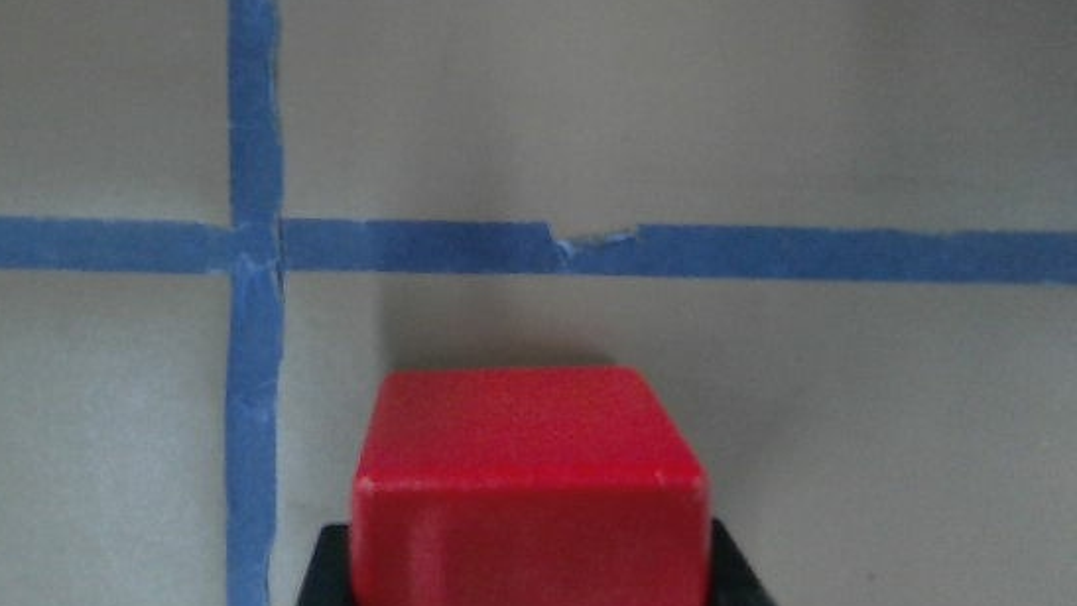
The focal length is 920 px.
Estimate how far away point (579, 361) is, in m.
0.17
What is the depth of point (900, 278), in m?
0.17
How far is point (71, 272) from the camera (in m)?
0.17
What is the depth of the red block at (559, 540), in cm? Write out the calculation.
Actual size ≈ 4.8 cm
Edge pixels: (353, 540), (707, 540)
Apparent size = 707 - 353 = 354 px
Distance from the camera = focal length × actual size / apparent size = 920 × 4.8 / 354 = 12.5 cm
